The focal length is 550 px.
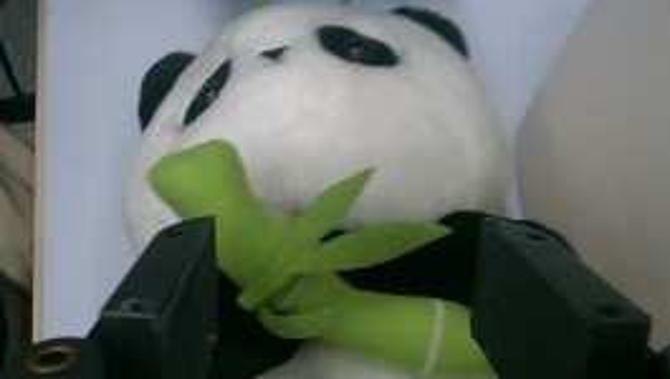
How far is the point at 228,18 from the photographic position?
0.998ft

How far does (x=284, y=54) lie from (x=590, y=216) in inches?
4.47

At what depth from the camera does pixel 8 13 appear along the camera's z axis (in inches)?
45.76

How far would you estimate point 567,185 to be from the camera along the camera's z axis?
0.207 m

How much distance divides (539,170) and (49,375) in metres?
0.213

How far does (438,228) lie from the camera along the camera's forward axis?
0.424 feet

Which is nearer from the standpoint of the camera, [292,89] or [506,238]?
[506,238]

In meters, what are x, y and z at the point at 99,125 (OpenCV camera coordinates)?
(-0.124, -0.034, 0.282)

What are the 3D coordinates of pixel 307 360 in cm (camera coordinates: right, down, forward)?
(-0.7, 4.5, 14.1)

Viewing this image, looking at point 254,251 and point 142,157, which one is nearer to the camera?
point 254,251

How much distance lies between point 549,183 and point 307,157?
4.63 inches

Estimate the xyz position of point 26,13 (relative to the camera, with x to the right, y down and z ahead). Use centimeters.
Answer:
(-67.4, -38.4, 116.4)

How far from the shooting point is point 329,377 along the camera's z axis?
0.455 feet

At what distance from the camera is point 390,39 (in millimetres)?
189

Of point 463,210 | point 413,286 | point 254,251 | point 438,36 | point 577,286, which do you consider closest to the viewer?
point 577,286

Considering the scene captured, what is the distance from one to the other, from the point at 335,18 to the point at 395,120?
0.163 ft

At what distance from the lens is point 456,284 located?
147 mm

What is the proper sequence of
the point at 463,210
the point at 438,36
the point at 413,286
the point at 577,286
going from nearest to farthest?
the point at 577,286 < the point at 413,286 < the point at 463,210 < the point at 438,36

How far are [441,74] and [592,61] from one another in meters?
0.048

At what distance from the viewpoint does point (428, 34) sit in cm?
20.3

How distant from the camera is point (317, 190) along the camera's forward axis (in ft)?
0.499
